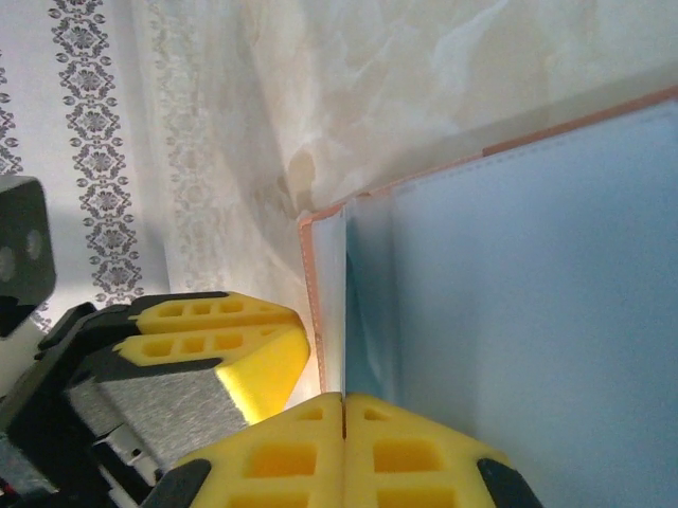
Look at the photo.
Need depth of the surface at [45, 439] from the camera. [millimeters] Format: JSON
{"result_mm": 118}
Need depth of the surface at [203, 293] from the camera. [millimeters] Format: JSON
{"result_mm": 183}
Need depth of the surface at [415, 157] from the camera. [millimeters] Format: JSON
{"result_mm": 108}
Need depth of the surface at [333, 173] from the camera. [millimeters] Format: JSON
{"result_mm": 147}
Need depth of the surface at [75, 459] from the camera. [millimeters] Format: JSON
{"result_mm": 127}
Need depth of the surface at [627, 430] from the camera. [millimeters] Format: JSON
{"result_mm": 66}
